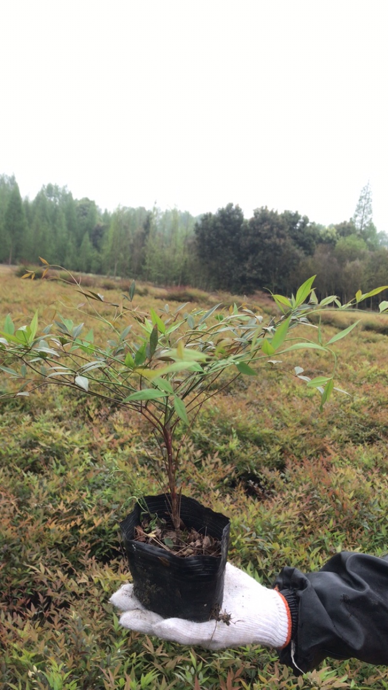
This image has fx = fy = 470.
Q: What's the camera depth reading for the black plastic nursery pot?
A: 46.3 centimeters
Q: What is the depth value of the spot at pixel column 161, row 581?
A: 48.0 centimeters
Q: Figure out whether the spot at pixel column 355, row 568 or the spot at pixel column 199, row 567 is nearer the camera.
A: the spot at pixel column 199, row 567
